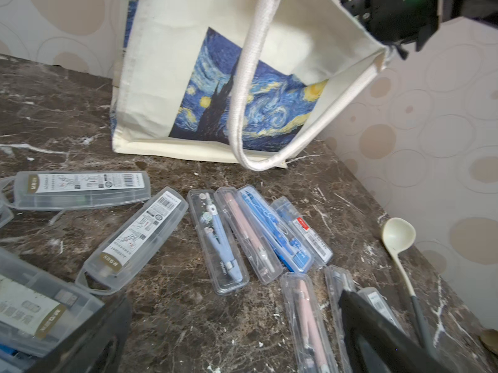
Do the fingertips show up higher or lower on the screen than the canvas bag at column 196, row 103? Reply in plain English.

The fingertips are lower in the camera image.

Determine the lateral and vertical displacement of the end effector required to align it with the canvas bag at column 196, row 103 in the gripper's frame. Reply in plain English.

Translate 0.05 m left and 0.06 m up.

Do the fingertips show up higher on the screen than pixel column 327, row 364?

Yes.

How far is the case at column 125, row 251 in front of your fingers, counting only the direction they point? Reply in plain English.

That'd be 0.10 m.

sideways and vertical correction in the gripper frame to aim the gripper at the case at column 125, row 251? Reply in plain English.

Shift 0.11 m left and 0.06 m down.

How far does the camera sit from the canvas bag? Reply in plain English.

Looks like 0.26 m.

